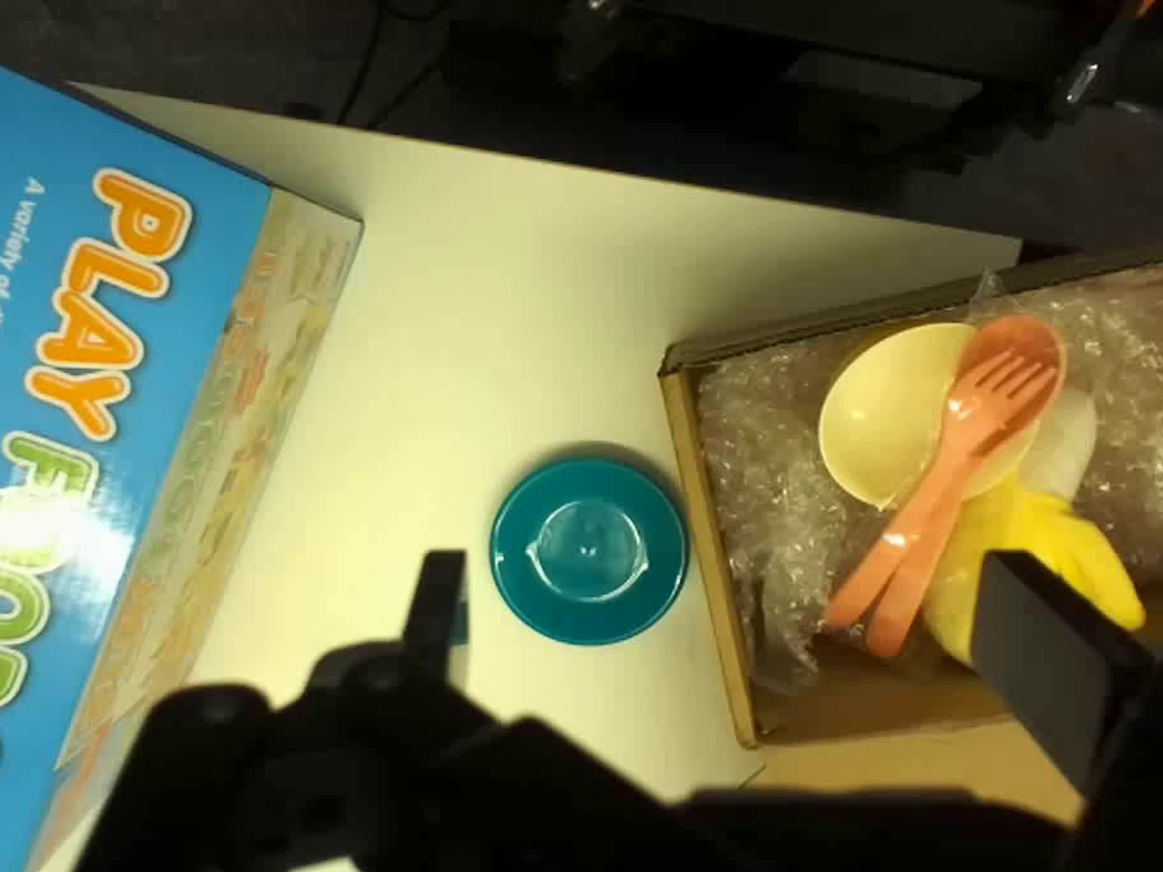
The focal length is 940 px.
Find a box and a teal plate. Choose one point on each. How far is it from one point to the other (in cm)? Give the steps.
Box: at (33, 292), depth ≈ 28.7 cm
Teal plate: at (591, 558), depth ≈ 47.6 cm
Gap across the image ≈ 20.7 cm
Depth gap = 47.6 - 28.7 = 18.9 cm
Total distance = √(gap across the image² + depth gap²) = √(20.7² + 18.9²) = 28.0 cm
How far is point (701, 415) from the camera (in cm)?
41.1
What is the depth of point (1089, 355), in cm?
38.7
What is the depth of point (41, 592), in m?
0.31
